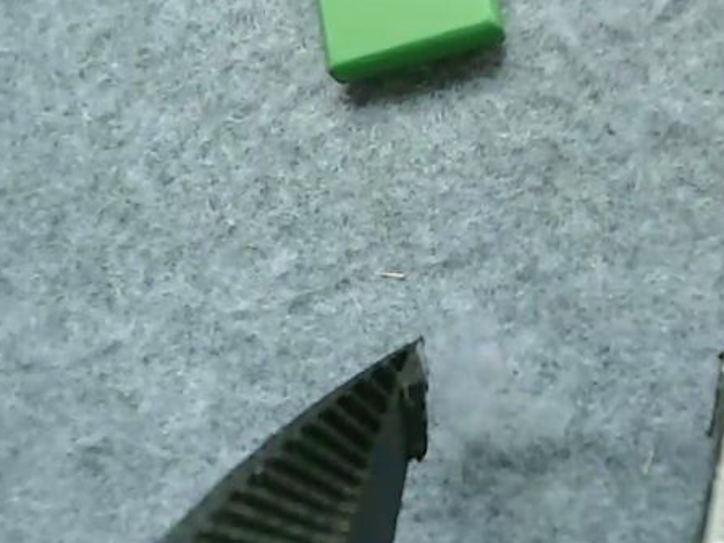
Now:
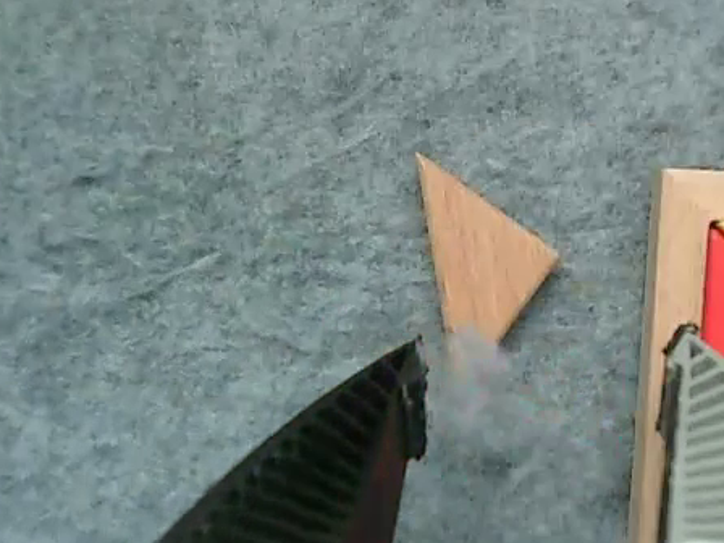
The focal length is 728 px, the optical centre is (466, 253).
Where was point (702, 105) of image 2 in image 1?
out of view
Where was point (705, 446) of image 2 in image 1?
on the gripper
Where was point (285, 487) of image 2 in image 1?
on the gripper
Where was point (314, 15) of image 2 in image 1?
out of view
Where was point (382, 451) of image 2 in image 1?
on the gripper
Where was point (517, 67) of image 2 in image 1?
out of view
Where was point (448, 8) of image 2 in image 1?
out of view
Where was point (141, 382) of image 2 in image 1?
out of view
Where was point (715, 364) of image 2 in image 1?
on the gripper
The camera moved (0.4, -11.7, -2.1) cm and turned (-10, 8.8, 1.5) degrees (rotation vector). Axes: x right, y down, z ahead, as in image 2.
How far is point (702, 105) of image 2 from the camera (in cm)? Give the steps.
Same point in image 1: out of view, so can't triangulate
Depth by eye ≈ 14.7 cm
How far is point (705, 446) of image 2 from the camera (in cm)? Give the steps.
Same point in image 1: it moves with the camera, so can't triangulate
Depth by eye ≈ 9.6 cm
